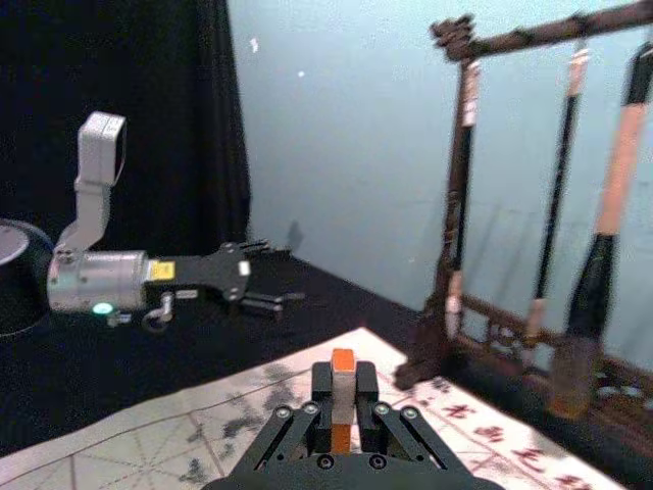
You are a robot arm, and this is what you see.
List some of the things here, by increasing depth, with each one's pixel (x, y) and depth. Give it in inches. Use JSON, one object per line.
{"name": "calligraphy brush", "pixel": [578, 64], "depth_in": 10.7}
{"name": "calligraphy brush", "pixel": [576, 356], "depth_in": 11.1}
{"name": "black curtain", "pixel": [165, 66], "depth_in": 34.4}

